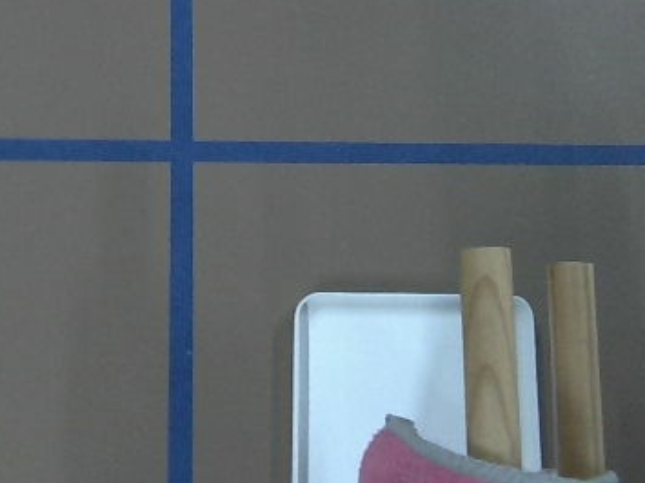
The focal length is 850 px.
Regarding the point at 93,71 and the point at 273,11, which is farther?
the point at 273,11

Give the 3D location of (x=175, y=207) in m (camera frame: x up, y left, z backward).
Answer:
(0.014, 0.063, -0.360)

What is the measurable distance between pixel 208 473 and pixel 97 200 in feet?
0.398

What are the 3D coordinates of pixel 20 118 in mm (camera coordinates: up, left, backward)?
(52, 127, -351)

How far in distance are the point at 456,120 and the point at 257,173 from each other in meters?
0.099

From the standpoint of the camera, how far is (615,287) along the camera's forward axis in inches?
15.80

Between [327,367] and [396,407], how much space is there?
3.4 cm

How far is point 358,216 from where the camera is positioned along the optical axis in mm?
378

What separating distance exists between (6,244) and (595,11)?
0.301 metres

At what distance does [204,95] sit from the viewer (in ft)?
1.217

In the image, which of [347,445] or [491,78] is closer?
[347,445]

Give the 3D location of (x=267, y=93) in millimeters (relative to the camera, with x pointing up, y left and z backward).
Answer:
(67, 25, -378)

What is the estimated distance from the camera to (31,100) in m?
0.354

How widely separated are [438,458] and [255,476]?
14.4 cm

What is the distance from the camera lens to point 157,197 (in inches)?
14.15

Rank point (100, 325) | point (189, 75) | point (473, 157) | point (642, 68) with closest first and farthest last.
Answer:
point (100, 325) → point (189, 75) → point (473, 157) → point (642, 68)

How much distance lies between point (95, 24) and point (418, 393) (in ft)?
0.702

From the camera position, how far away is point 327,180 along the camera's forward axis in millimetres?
378

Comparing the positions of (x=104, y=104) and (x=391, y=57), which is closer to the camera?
(x=104, y=104)

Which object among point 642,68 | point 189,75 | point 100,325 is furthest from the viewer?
point 642,68

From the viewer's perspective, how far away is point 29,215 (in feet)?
1.136

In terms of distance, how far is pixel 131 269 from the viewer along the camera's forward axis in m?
0.352

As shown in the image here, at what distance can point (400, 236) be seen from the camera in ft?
1.251
